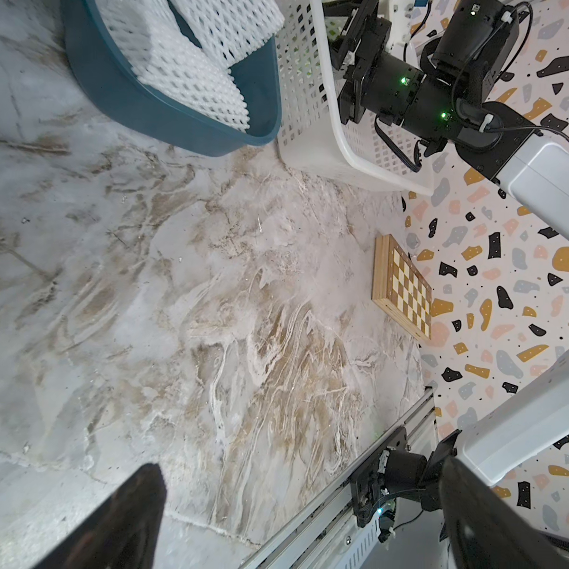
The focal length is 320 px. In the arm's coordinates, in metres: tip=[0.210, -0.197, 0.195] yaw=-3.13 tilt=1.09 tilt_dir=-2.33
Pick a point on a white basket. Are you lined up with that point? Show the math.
White basket: pixel (329, 149)
Going straight down, the gripper lands at: (73, 424)
Gap right in the picture ≈ 0.163 m
Gap up in the picture ≈ 0.237 m
Picture right, in the arm's axes = (cos(yaw), sin(yaw)) = (cos(-3.13), sin(-3.13)) = (-1.000, -0.012)
Picture up, in the arm's axes = (-sin(yaw), cos(yaw)) = (0.012, -1.000)
Move = gap right × picture right + gap up × picture up = 0.163 × (-1.000, -0.012) + 0.237 × (0.012, -1.000) = (-0.160, -0.239) m
New position = tip + move = (0.210, -0.197) + (-0.160, -0.239) = (0.050, -0.436) m
Distance to move = √((-0.160)² + (-0.239)²) = 0.288 m
Lined up (within 0.02 m)? 0.288 ≥ 0.02, so no
